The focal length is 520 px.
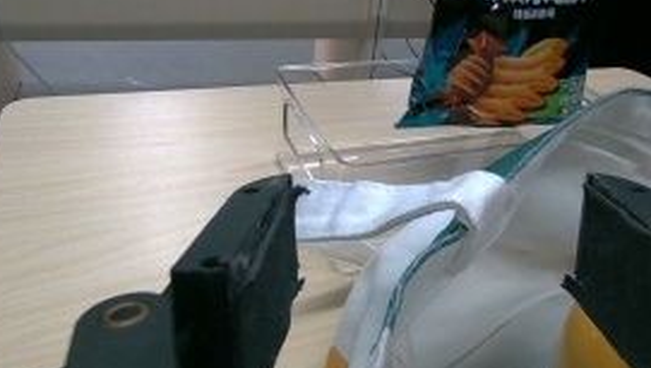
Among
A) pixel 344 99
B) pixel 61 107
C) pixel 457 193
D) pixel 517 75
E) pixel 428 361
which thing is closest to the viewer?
pixel 457 193

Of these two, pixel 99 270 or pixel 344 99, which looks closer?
pixel 99 270

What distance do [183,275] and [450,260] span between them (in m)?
0.105

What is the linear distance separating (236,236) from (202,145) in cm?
39.0

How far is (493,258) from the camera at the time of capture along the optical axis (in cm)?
31.8

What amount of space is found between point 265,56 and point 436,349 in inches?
89.05

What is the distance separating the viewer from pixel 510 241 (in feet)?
0.974

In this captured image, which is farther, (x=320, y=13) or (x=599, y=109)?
(x=320, y=13)

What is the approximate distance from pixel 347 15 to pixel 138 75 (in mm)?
921

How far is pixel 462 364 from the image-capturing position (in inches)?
10.22

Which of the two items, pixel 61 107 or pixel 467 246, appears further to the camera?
pixel 61 107

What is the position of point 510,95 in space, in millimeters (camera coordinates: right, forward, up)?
(143, 388, 69)

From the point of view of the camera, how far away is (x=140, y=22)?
155.5 centimetres

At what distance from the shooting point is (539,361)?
26.3 cm

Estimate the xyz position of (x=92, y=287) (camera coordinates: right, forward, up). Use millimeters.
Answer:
(-128, 311, -57)

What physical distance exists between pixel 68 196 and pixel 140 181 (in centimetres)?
4.6

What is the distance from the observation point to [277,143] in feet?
1.546

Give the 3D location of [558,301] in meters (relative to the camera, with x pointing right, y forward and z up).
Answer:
(0.138, 0.294, -0.070)

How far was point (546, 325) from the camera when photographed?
11.01 inches

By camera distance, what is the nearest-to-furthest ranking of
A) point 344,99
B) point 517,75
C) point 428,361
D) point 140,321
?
point 140,321 < point 428,361 < point 517,75 < point 344,99

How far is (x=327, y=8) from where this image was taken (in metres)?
1.698

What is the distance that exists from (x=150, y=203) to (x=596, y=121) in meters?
0.294

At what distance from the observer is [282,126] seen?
0.499m
